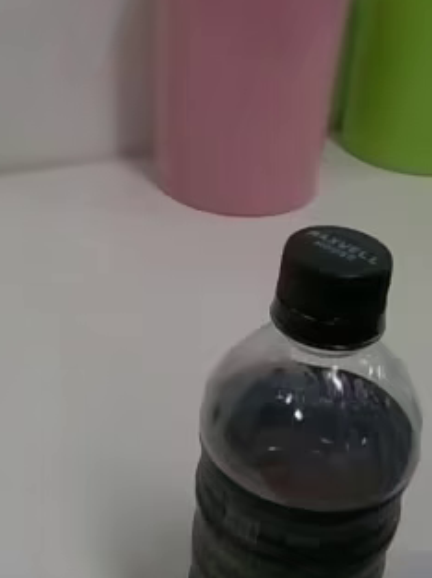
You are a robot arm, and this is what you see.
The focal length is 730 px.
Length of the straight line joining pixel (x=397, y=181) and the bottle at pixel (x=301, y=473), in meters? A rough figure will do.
0.57 m
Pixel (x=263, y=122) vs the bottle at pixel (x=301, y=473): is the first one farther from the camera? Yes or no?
yes
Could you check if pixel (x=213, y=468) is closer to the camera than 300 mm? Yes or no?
yes
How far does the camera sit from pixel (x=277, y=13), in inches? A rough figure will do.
21 in
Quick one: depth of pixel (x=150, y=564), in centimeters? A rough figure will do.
31 cm
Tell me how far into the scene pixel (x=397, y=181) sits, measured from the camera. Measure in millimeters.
723 mm
